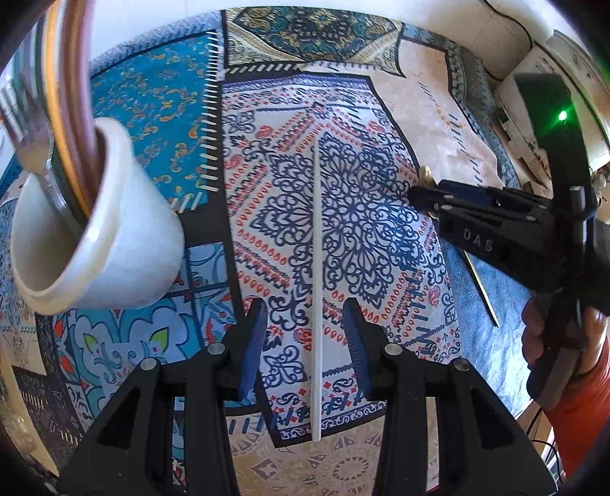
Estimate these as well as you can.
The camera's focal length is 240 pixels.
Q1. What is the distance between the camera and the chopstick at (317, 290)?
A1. Approximately 15.3 centimeters

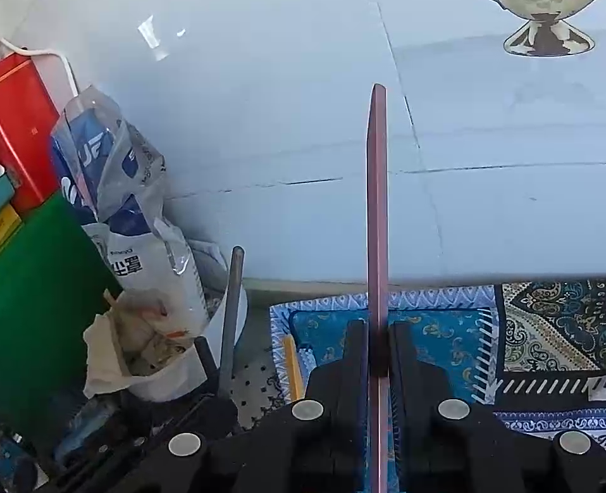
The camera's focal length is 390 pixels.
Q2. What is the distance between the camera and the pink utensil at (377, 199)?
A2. Approximately 12.7 centimeters

